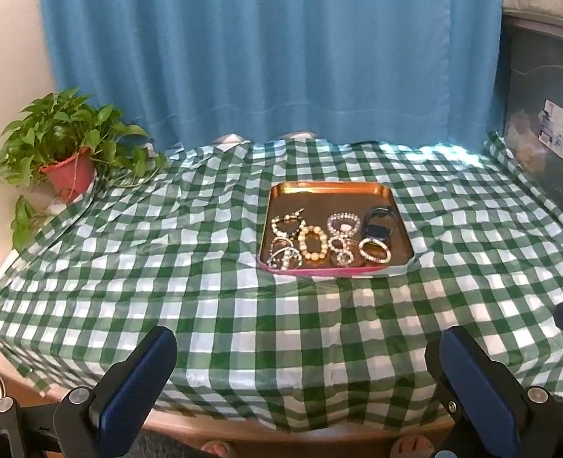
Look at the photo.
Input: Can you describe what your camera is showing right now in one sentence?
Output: A tray of bracelets sits on a table covered with a green and white checked cloth, with a leafy potted plant on the left and a blue curtain behind.
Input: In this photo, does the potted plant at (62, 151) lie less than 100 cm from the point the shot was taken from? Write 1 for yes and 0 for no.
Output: 1
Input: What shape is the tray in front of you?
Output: Rectangular with rounded corners
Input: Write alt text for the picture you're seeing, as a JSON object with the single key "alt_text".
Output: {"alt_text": "Bracelets in a tray on a green and white checked tablecloth, with a potted plant to the left, a blue curtain behind and gripper fingers in the foreground."}
